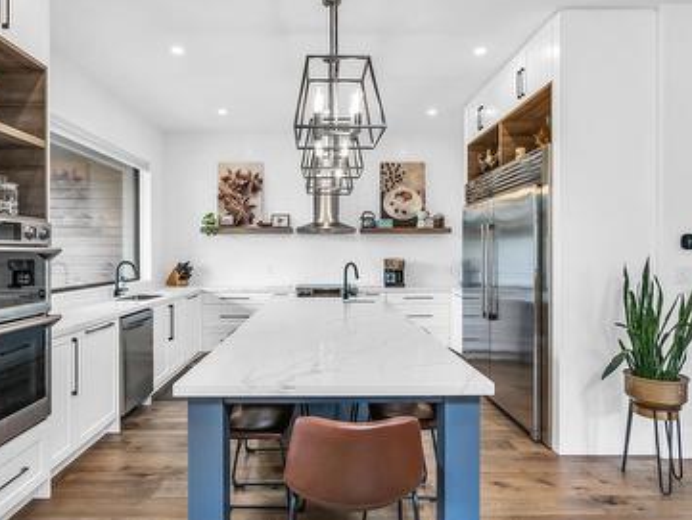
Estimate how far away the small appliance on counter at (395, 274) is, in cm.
647.7
